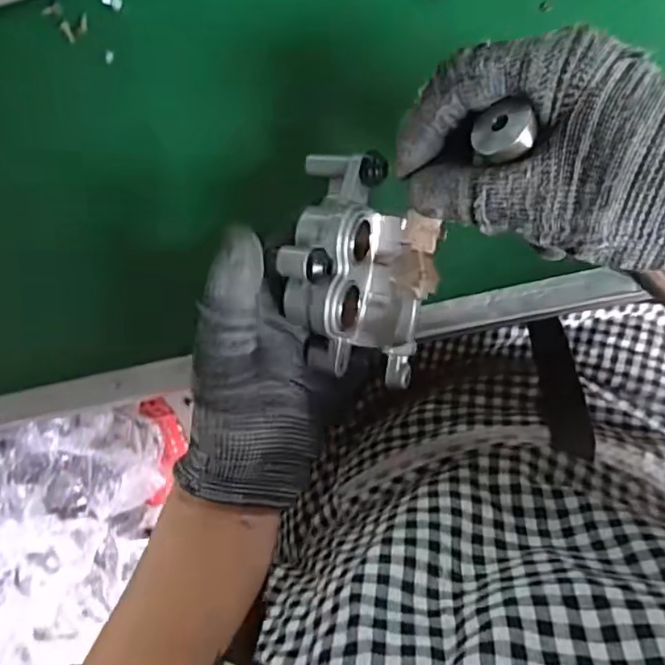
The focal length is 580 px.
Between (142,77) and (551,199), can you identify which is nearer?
(551,199)

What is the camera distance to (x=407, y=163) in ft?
0.747

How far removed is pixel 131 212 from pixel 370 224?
181mm

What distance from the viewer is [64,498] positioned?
2.284ft

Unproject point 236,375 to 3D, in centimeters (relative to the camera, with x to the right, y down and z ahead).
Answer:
(-4.1, 1.8, 25.1)

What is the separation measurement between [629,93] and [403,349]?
144 mm

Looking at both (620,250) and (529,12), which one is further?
(529,12)

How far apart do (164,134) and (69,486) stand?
1.653 ft

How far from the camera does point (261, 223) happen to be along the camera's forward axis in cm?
35.5

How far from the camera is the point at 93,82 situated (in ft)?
1.204

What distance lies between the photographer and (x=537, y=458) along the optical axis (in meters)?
0.301

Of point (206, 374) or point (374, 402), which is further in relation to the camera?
point (374, 402)

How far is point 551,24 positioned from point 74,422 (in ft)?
2.243

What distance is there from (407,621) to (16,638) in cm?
61.1

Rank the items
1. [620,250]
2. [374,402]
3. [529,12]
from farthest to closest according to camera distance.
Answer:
1. [374,402]
2. [529,12]
3. [620,250]

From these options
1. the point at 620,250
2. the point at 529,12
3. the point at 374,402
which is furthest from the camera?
the point at 374,402

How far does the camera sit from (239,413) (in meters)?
0.254

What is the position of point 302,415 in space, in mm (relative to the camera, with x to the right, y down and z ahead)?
(-15, 40, 288)

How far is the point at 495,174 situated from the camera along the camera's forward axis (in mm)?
205

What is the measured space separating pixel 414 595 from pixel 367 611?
2.4cm

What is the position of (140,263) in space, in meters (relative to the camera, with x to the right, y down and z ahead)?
(-0.129, -0.047, 0.385)

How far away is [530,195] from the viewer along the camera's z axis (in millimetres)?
198

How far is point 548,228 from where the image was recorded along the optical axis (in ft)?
0.651
